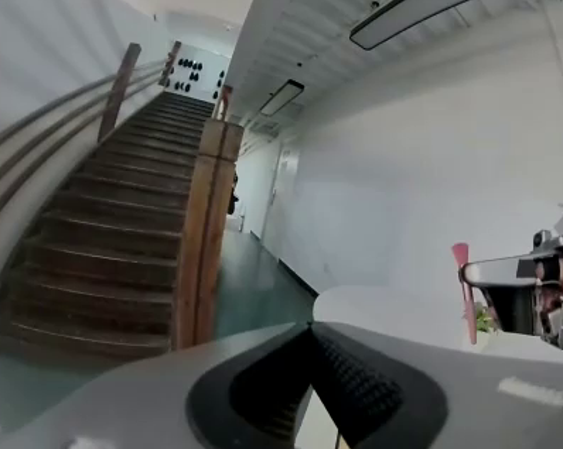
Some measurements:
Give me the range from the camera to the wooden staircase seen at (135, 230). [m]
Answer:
1.47 metres
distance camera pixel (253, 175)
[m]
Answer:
5.61 metres
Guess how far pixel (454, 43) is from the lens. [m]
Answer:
0.98 metres
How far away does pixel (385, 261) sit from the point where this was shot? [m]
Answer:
1.50 metres
